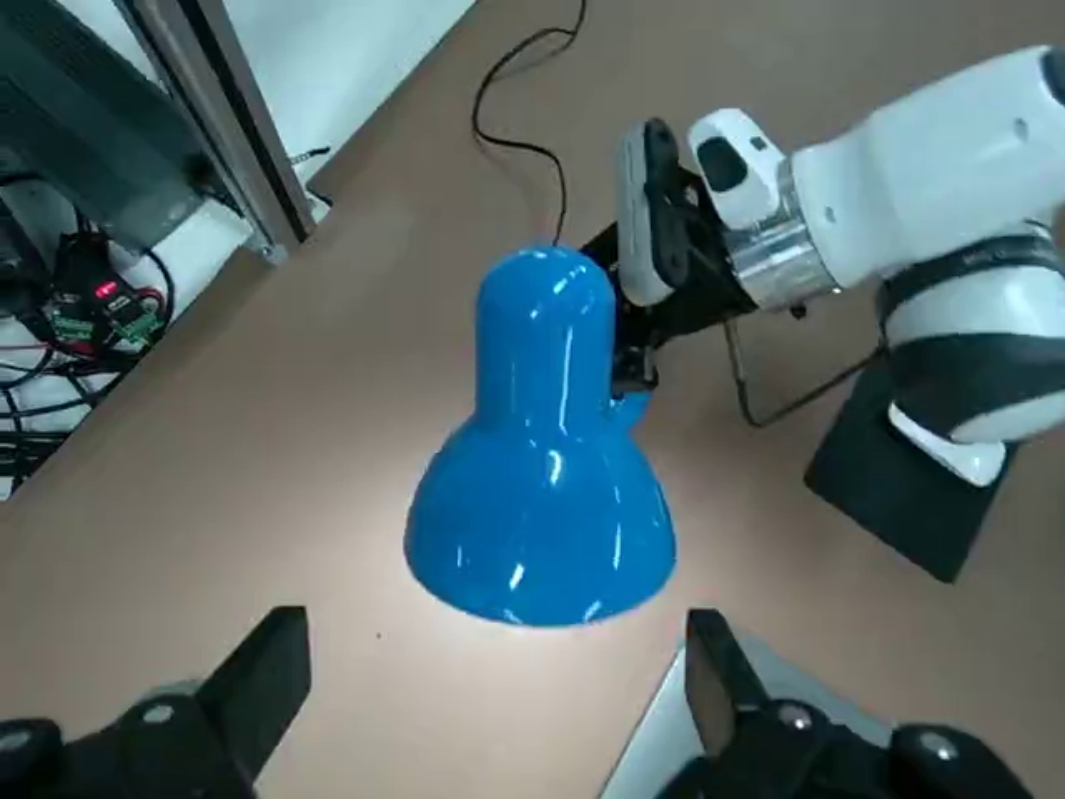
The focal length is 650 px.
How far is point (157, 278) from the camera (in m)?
0.564
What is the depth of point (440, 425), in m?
0.553
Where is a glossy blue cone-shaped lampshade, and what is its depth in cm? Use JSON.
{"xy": [538, 523], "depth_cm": 23.1}
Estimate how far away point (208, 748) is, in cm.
8.4
